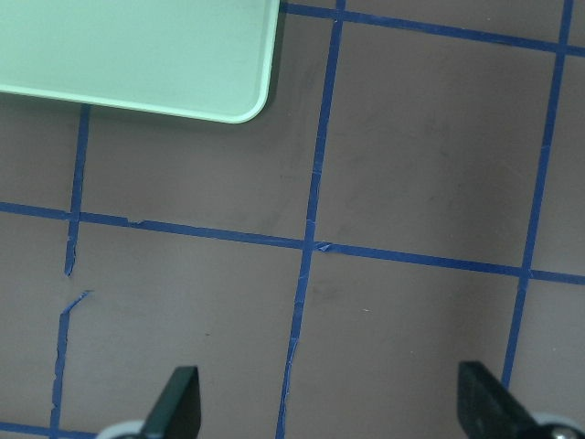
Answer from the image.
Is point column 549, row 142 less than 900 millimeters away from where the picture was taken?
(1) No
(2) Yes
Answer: (2) Yes
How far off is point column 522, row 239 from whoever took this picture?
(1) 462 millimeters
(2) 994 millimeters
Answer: (1) 462 millimeters
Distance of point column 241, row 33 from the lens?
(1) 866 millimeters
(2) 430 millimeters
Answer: (2) 430 millimeters
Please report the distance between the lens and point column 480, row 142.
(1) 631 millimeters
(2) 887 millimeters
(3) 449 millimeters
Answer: (3) 449 millimeters
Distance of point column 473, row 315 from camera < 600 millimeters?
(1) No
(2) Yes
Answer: (2) Yes
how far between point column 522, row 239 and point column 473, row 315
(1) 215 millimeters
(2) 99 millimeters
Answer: (2) 99 millimeters
